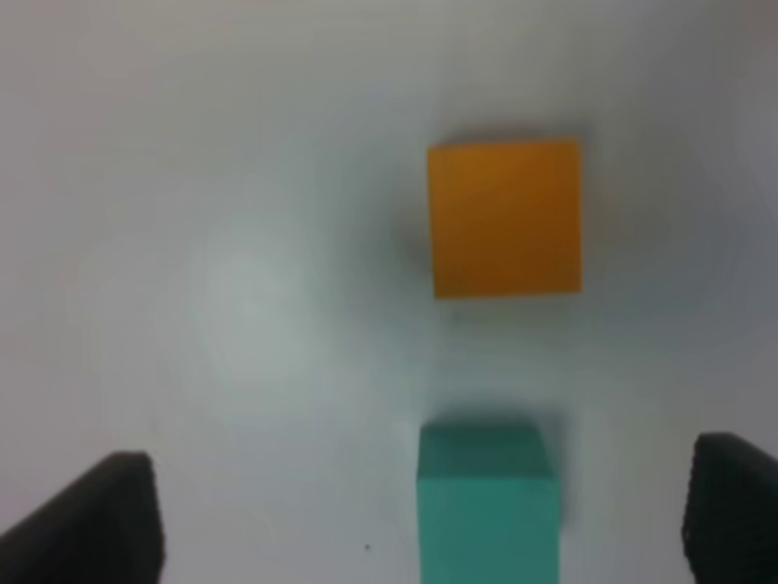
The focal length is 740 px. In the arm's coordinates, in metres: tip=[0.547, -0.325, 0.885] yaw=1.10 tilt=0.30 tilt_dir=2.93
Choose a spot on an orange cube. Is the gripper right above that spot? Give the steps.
Orange cube: at (505, 218)
Going straight down, the gripper lands at: (416, 345)
Gap right in the image ≈ 0.024 m
Gap up in the image ≈ 0.041 m
Image right, in the arm's axes = (cos(yaw), sin(yaw)) = (cos(1.10), sin(1.10)) = (0.454, 0.891)
Image up, in the arm's axes = (-sin(yaw), cos(yaw)) = (-0.891, 0.454)
Move = gap right * image right + gap up * image up = 0.024 * (0.454, 0.891) + 0.041 * (-0.891, 0.454) = (-0.026, 0.040) m
Target = tip + move = (0.547, -0.325) + (-0.026, 0.040) = (0.521, -0.285) m
Length of the move = sqrt((-0.026)^2 + 0.040^2) = 0.048 m
Lined up (within 0.02 m)? 0.048 >= 0.02, so no
